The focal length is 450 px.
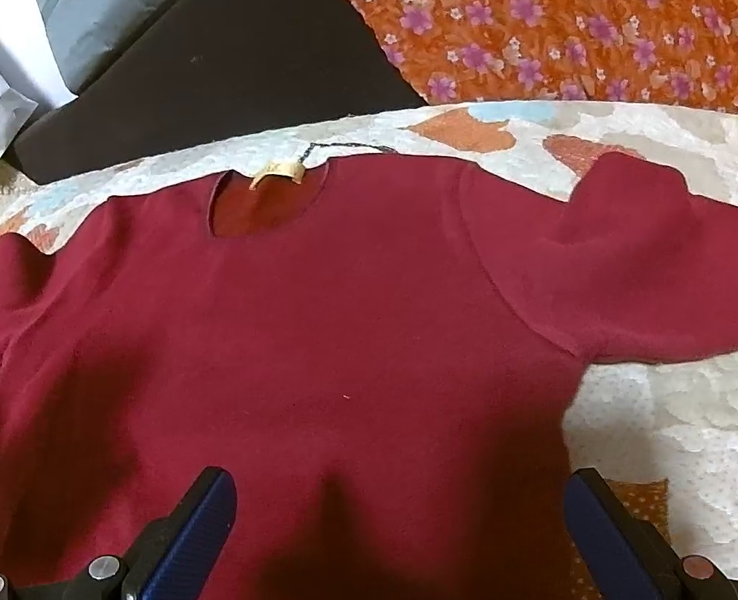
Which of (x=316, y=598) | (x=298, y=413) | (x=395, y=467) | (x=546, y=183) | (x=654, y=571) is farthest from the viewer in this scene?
(x=546, y=183)

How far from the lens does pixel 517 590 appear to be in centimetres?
12.4

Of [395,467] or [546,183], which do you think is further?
[546,183]

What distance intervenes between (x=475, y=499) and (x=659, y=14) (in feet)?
1.637

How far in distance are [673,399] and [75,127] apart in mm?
723

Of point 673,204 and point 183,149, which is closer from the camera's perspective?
point 673,204

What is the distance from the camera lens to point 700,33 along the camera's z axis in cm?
32.6

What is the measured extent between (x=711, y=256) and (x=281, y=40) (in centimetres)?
44.5

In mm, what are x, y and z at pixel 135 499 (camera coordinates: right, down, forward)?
(-108, 86, 169)

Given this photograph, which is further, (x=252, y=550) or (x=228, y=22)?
(x=228, y=22)

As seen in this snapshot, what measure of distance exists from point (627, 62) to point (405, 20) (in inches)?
9.55

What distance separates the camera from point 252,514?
158 mm

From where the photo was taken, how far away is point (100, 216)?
342mm

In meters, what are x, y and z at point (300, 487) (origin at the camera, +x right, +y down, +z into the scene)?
(-0.027, 0.073, 0.164)

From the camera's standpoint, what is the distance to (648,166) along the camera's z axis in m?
0.229

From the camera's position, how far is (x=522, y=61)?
0.410m

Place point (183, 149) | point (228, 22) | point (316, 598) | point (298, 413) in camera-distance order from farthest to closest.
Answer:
1. point (183, 149)
2. point (228, 22)
3. point (298, 413)
4. point (316, 598)

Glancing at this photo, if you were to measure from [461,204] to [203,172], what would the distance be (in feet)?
0.859

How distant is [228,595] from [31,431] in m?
0.169

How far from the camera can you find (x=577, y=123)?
0.374 metres

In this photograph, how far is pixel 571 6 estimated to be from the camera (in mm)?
353

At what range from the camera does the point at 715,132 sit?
0.357 meters

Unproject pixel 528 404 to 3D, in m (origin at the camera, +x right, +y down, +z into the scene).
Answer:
(0.066, 0.042, 0.173)
